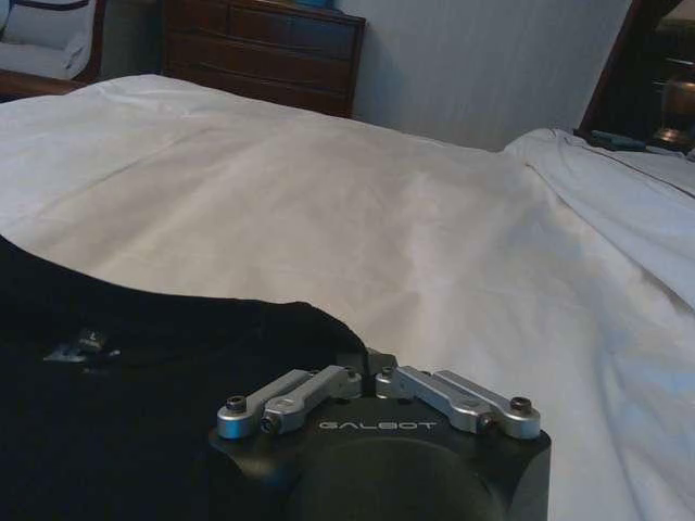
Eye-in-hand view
**Question:** Estimate how far from the lens the spot at 515,50 is. Report lengths in m. Tell me briefly.
**Answer:** That's 2.657 m.

**Question:** Estimate how far from the lens the dark cloth at 129,368 is. Report lengths in m. Tell me briefly.
**Answer:** Approximately 0.256 m.

**Question:** Is a white sheet in the frame? (Y/N)
**Answer:** Y.

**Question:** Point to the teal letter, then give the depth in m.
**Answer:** There isn't a teal letter in this view.

